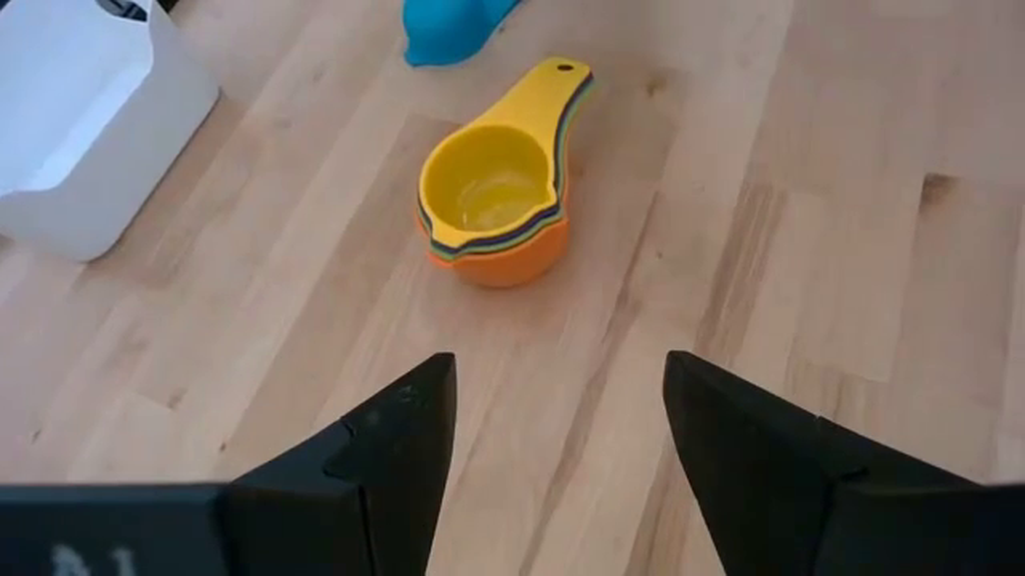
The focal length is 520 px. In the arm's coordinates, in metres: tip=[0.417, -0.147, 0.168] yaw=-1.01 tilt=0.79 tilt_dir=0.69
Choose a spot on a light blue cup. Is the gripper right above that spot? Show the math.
Light blue cup: at (450, 24)
Going straight down, the gripper lands at: (583, 471)
Error right in the image ~ -0.077 m
Error up in the image ~ 0.304 m
Image right, in the arm's axes = (cos(yaw), sin(yaw)) = (cos(-1.01), sin(-1.01)) = (0.532, -0.847)
Image up, in the arm's axes = (-sin(yaw), cos(yaw)) = (0.847, 0.532)
Move = error right * image right + error up * image up = -0.077 * (0.532, -0.847) + 0.304 * (0.847, 0.532) = (0.217, 0.227) m
Target = tip + move = (0.417, -0.147) + (0.217, 0.227) = (0.634, 0.080) m
Length of the move = sqrt(0.217**2 + 0.227**2) = 0.314 m
Lined up (within 0.02 m)? 0.314 >= 0.02, so no
